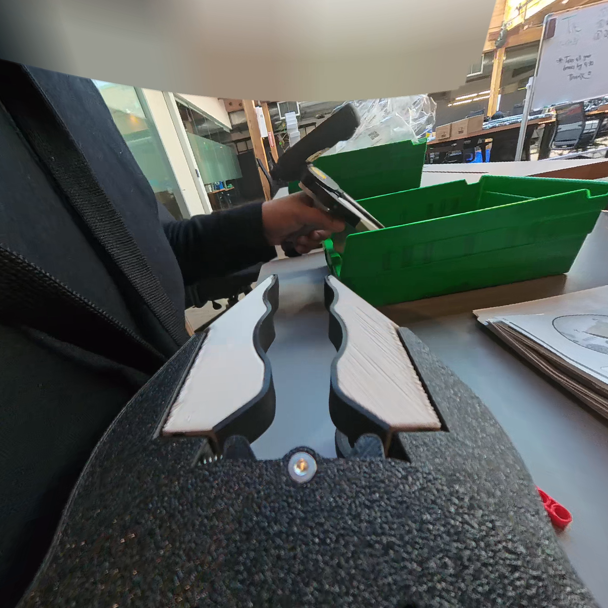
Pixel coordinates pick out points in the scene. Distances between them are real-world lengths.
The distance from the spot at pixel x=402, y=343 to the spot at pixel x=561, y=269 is 0.357m.
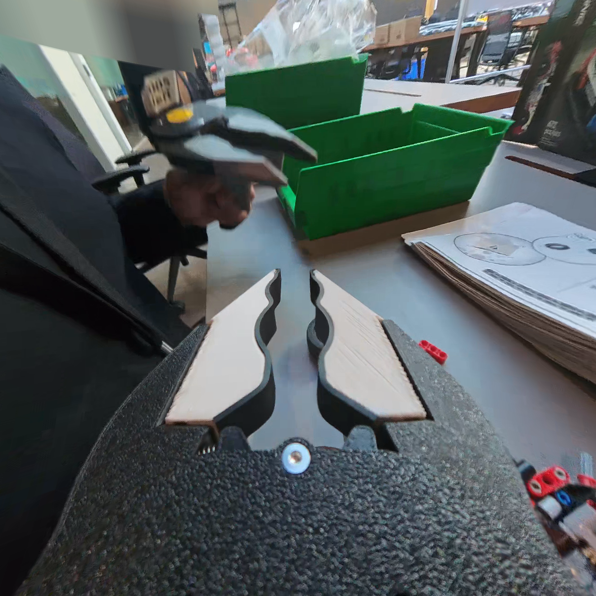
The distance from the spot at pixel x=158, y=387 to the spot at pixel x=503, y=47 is 5.801m.
